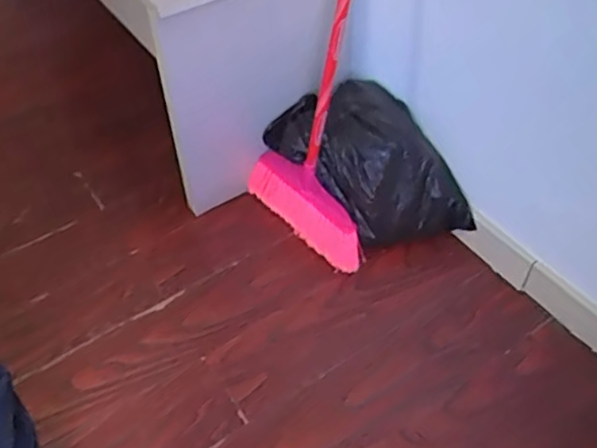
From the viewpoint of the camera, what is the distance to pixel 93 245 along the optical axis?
1299 millimetres

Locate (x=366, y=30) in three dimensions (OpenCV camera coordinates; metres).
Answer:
(0.137, -0.391, 1.275)

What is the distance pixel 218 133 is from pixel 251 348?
18.72 inches

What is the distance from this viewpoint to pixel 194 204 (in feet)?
4.407

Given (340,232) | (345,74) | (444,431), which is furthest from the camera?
(345,74)

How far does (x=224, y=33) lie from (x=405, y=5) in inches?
16.26

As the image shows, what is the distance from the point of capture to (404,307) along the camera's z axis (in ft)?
3.997

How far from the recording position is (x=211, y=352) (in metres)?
1.107

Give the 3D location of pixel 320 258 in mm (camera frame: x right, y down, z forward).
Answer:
(43, 67, 1227)

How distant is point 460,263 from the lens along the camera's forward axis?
1.238m

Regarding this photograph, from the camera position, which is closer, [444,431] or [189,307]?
[444,431]

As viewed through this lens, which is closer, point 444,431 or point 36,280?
point 444,431

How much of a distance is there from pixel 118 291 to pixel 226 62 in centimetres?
53.0

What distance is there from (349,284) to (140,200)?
19.61 inches

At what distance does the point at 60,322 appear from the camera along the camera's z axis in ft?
3.810

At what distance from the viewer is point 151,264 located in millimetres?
1246

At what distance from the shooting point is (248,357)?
1133mm

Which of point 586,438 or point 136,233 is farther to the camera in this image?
point 136,233

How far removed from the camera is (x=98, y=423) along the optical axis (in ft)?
3.372

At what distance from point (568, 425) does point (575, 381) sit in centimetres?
7.8

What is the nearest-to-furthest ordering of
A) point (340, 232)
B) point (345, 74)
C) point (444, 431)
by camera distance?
1. point (444, 431)
2. point (340, 232)
3. point (345, 74)

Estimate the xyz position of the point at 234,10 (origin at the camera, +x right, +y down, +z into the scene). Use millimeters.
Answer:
(-134, -447, 1322)

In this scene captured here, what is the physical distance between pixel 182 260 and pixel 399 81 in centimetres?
56.2
